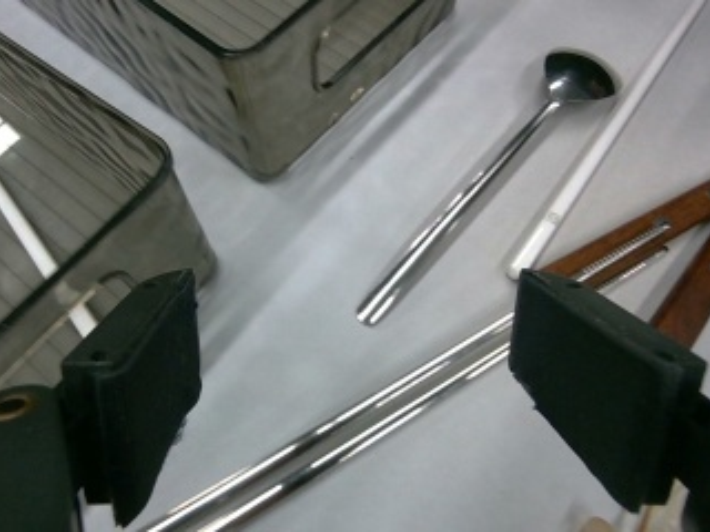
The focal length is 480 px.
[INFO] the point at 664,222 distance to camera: 201 millimetres
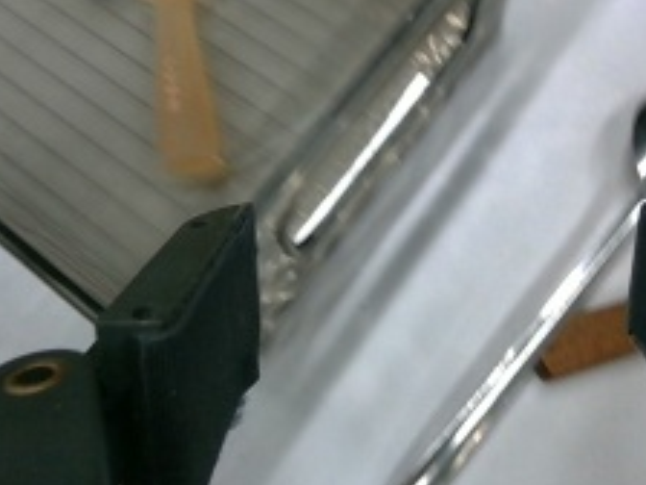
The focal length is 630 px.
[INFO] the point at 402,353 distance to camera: 186 millimetres
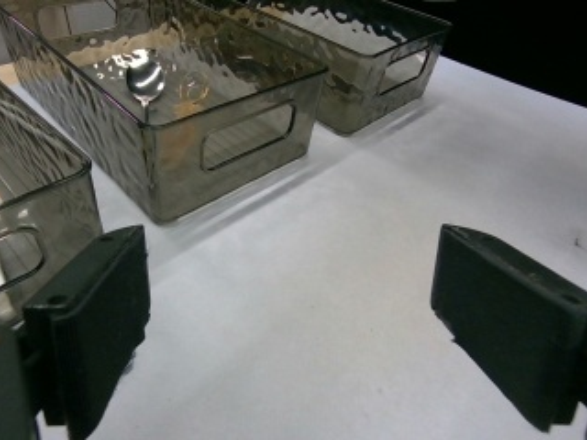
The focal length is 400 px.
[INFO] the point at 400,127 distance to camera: 404 millimetres
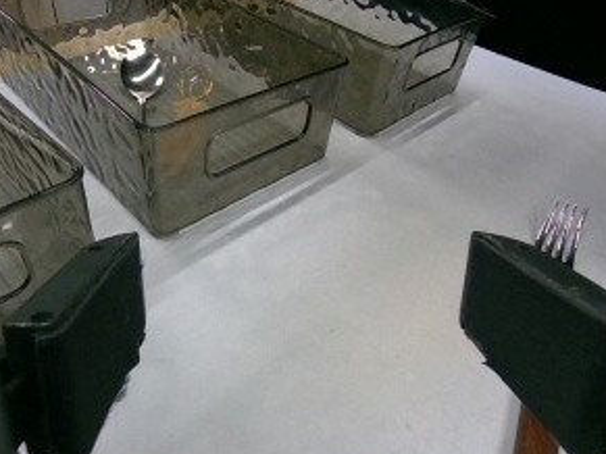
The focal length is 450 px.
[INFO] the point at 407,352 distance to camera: 232 millimetres
